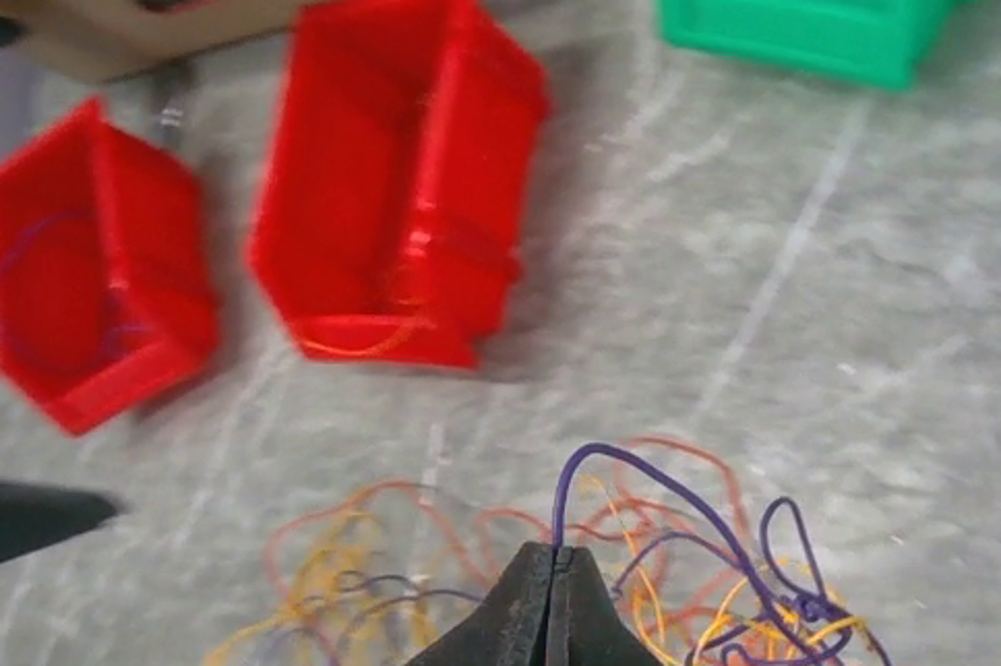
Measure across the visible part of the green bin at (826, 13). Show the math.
Physical size ≈ 11.9 cm
Edge pixels: (662, 20), (944, 20)
Size in pixels = 944 − 662 = 282 px
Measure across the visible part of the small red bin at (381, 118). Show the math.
Physical size ≈ 13.0 cm
Edge pixels: (276, 142), (524, 187)
Size in pixels = √((524 − 276)² + (187 − 142)²) = 252 px
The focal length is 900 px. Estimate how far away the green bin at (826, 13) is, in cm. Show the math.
Distance from the camera = focal length × physical size ÷ size in pixels = 900 × 11.9 ÷ 282 = 38.0 cm
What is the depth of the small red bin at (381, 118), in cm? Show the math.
Distance from the camera = focal length × physical size ÷ size in pixels = 900 × 13.0 ÷ 252 = 46.4 cm
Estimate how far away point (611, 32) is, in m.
0.463
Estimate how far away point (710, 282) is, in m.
0.410
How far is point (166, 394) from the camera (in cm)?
59.8
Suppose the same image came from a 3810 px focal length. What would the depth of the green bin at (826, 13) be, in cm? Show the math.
Distance from the camera = focal length × physical size ÷ size in pixels = 3810 × 11.9 ÷ 282 = 160.8 cm
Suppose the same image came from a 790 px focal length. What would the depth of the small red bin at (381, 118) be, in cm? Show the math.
Distance from the camera = focal length × physical size ÷ size in pixels = 790 × 13.0 ÷ 252 = 40.8 cm
